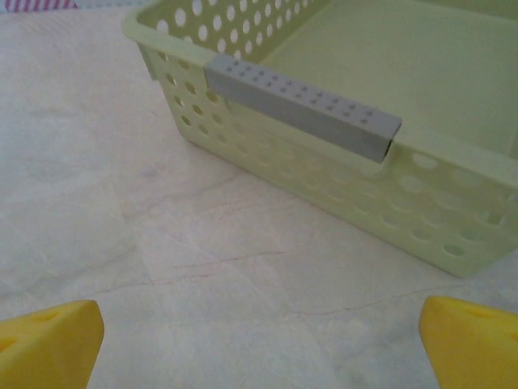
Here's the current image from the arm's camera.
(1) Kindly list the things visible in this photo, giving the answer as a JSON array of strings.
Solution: ["pale green perforated basket", "grey strip on the basket rim", "light marble-patterned surface", "two yellow gripper fingers", "pink and white striped item at the top edge"]
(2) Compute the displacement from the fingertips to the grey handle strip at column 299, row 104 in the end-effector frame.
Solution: You'd move 1.4cm right, 5.1cm up and 5.1cm forward.
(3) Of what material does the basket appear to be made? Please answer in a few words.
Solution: Moulded plastic
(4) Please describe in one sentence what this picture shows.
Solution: A pale green perforated basket with a grey strip on its rim rests on a light, marble-patterned surface, with two yellow gripper fingers visible at the lower corners.
